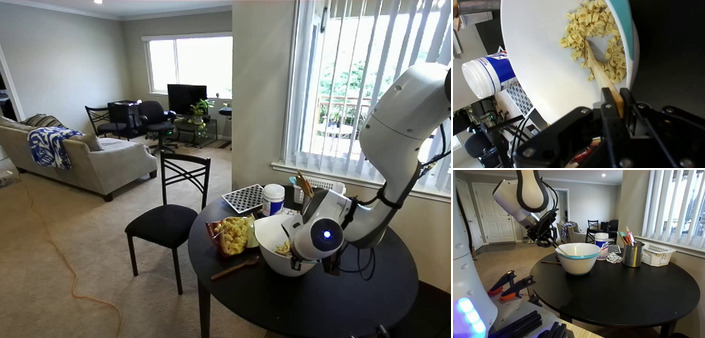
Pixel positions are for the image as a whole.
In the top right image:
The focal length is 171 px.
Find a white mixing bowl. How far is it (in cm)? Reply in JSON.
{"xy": [540, 46], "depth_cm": 38.9}
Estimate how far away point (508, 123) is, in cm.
114.1
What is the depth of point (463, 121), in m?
3.62
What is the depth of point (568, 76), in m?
0.41
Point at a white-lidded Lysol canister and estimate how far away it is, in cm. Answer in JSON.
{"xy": [491, 72], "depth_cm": 44.6}
